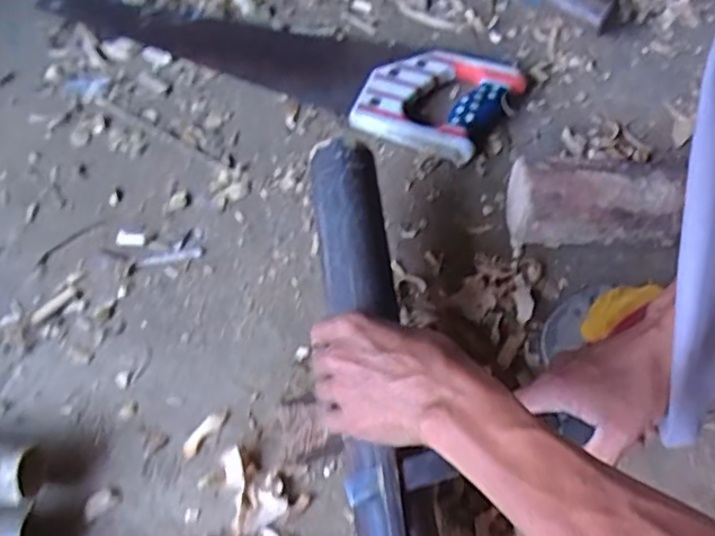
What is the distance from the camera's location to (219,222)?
0.604 m

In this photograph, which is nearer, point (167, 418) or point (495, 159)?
point (167, 418)

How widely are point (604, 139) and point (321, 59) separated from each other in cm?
29.3

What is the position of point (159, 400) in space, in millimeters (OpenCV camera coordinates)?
(-162, 108, 539)

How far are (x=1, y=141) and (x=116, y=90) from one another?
0.120m

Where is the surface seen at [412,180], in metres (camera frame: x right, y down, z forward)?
(0.052, -0.082, 0.603)

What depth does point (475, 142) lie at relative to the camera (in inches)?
23.82

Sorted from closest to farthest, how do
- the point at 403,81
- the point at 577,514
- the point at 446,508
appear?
1. the point at 577,514
2. the point at 446,508
3. the point at 403,81

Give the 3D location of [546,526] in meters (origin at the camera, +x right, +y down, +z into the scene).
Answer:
(0.077, 0.105, 0.262)

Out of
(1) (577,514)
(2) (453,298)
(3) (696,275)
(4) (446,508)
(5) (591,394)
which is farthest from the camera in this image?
(2) (453,298)

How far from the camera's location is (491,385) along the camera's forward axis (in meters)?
0.330

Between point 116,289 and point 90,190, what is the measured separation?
107 millimetres

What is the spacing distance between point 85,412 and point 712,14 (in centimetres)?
71.0

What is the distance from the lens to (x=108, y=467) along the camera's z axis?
0.518 meters

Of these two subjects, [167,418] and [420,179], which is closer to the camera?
[167,418]

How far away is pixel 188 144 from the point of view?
640 millimetres

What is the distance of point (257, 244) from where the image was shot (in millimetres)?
593

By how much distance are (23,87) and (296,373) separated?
1.399 feet

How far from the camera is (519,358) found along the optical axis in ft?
1.751

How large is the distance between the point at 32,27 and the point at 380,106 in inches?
16.64

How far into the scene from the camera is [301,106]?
2.091 feet

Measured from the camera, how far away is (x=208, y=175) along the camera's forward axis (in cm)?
62.3

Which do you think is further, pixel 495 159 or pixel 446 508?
pixel 495 159
